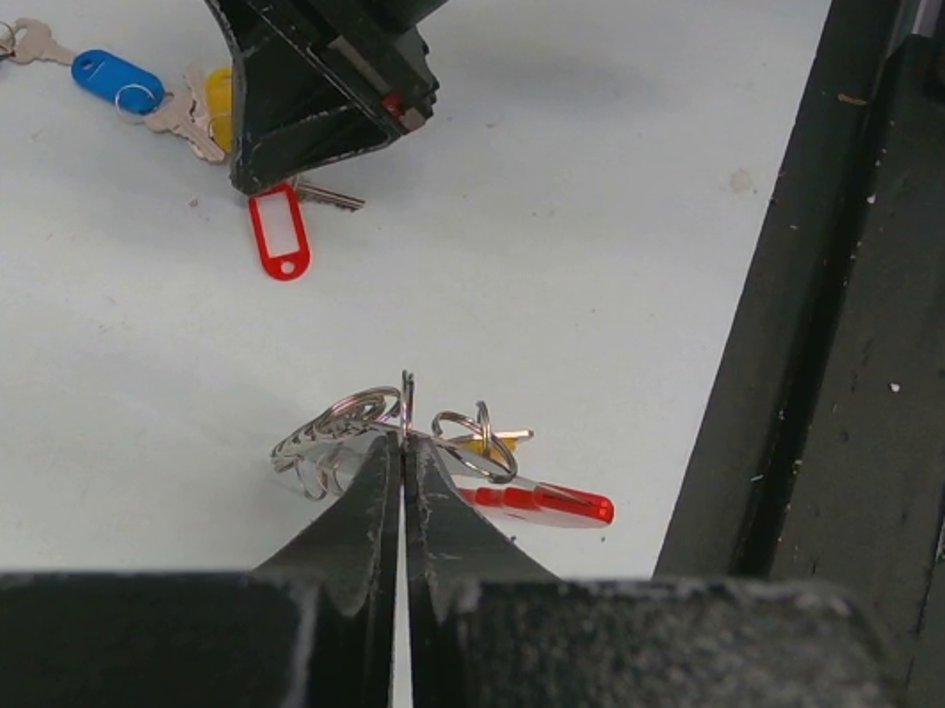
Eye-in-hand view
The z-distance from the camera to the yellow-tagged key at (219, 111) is 32.5 centimetres.
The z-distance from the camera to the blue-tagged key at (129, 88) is 32.8 centimetres.
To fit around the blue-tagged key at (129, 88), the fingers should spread 2.1 centimetres.
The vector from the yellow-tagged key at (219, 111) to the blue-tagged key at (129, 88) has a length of 4.6 centimetres.
